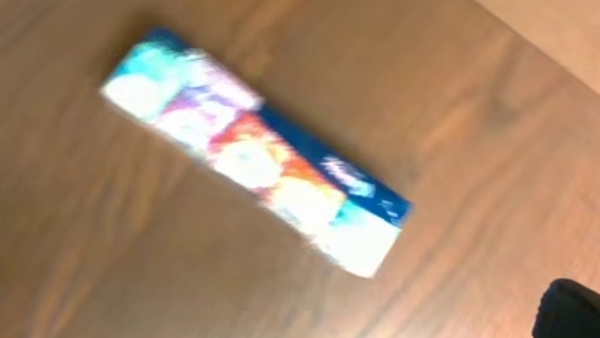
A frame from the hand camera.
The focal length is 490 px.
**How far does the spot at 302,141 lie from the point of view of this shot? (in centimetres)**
39.6 cm.

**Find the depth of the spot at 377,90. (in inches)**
18.7 in.

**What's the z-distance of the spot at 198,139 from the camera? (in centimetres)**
39.0 cm.

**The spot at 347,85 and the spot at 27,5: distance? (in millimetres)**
313 mm.

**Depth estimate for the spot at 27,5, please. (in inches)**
17.0 in.

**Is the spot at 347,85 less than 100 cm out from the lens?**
Yes.

